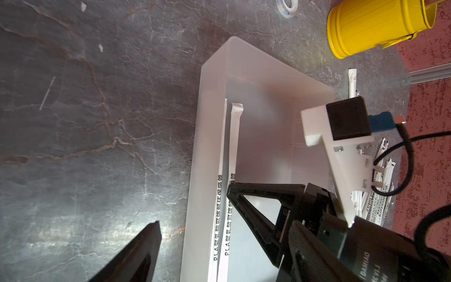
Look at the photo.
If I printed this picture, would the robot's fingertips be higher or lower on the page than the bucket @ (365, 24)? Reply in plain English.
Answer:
In the picture, the robot's fingertips appear lower than the bucket @ (365, 24).
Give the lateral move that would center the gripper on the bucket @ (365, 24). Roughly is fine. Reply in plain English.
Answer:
234mm right, approximately.
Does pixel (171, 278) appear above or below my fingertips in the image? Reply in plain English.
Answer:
In the image, pixel (171, 278) is below the fingertips.
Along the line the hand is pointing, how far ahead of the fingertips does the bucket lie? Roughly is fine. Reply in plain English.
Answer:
250mm ahead.
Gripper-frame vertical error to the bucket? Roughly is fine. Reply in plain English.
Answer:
130mm up in the tool frame.
